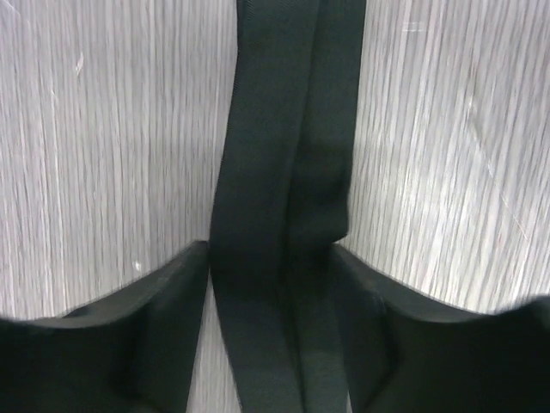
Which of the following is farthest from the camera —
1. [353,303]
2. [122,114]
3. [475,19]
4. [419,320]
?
[122,114]

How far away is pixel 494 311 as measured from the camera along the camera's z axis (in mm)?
152

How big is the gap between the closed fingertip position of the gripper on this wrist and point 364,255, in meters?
0.04

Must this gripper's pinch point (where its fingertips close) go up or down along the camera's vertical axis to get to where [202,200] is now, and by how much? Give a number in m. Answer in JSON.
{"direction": "up", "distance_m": 0.022}

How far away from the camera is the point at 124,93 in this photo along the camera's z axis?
0.480 feet

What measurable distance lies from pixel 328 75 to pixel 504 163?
0.262 ft

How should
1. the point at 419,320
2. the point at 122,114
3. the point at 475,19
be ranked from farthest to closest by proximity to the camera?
the point at 122,114 > the point at 475,19 > the point at 419,320

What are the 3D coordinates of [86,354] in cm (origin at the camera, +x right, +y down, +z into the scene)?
(-2.9, 2.3, 5.2)

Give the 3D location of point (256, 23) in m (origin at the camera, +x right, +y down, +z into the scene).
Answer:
(-0.008, -0.072, 0.131)

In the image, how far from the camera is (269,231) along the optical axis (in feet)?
0.47

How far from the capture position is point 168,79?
0.14m

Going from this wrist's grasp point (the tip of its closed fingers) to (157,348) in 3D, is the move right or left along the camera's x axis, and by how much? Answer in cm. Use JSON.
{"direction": "left", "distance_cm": 2.6}

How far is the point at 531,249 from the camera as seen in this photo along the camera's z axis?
0.464ft

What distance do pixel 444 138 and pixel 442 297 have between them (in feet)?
0.23

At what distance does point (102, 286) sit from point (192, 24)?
129 millimetres

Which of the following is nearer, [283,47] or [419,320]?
[419,320]

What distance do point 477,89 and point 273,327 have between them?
13.0 cm

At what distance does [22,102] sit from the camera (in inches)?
5.99

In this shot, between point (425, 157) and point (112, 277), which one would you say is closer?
point (425, 157)

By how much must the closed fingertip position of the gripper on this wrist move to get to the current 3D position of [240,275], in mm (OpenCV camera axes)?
(-12, 12, 0)

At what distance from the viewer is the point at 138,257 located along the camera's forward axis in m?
0.16

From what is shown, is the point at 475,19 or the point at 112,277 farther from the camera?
the point at 112,277

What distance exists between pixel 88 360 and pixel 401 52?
0.461ft

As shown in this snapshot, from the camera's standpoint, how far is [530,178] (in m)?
0.14

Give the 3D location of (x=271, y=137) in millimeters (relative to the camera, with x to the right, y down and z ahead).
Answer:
(-2, -29, 136)

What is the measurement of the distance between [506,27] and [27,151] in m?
0.21

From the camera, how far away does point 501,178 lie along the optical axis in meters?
0.14
